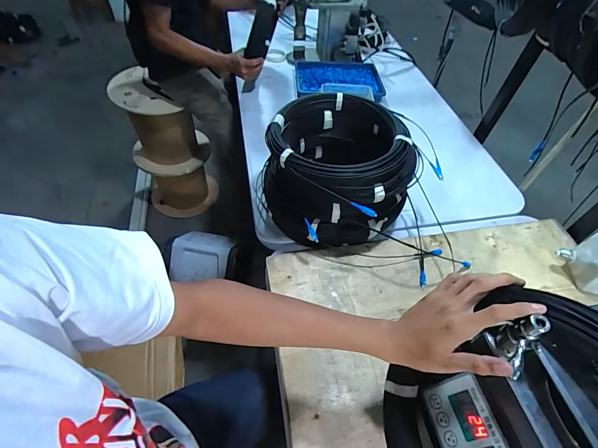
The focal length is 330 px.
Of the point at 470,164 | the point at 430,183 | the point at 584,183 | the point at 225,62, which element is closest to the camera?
the point at 430,183

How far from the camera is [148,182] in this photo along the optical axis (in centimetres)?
187.5

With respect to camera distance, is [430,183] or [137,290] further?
[430,183]

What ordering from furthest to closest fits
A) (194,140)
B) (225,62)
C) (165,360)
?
(194,140)
(225,62)
(165,360)

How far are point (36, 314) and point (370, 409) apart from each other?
50.0 centimetres

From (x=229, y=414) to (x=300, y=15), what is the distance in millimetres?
1369

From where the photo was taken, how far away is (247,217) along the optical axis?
1.936 meters

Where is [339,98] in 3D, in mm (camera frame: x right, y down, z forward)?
(96, -295, 773)

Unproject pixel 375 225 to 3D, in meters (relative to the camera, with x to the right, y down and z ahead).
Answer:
(0.163, 0.003, 0.692)

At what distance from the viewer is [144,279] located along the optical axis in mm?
340

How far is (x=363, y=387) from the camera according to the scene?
1.841ft

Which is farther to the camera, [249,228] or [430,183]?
[249,228]

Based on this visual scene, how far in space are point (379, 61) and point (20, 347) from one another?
152.2 centimetres

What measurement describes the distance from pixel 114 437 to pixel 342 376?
0.400 metres

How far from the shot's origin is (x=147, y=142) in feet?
5.003

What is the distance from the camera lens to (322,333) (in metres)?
0.418

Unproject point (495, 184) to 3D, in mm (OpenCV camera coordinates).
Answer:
(574, -114, 938)

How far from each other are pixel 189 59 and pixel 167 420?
1.080 m

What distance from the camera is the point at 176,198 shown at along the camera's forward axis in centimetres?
189.8

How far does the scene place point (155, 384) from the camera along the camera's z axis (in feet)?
2.124

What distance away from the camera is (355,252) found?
0.732m

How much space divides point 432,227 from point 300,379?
50.7 centimetres

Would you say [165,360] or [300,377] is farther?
[165,360]
